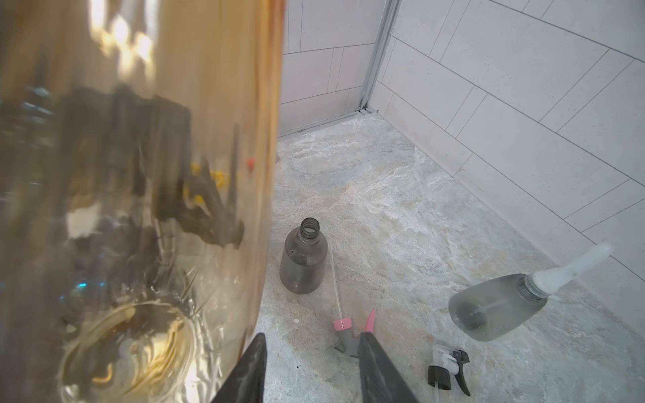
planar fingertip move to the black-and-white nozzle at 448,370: Right 226 mm, then down 297 mm
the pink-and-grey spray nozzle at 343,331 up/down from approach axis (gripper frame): Down 242 mm
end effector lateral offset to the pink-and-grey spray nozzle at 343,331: Right 50 mm
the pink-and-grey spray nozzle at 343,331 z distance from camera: 375 mm
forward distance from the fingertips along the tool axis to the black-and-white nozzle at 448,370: 168 mm
